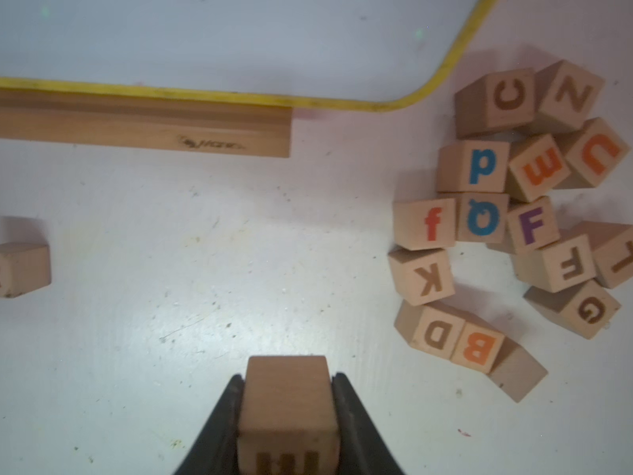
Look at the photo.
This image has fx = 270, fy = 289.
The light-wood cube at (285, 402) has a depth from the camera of 78 millimeters.
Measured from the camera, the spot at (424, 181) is 206 millimeters away.
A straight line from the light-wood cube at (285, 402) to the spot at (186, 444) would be 211 millimeters long.
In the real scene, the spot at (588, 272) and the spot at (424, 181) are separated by 118 millimeters, point to point.
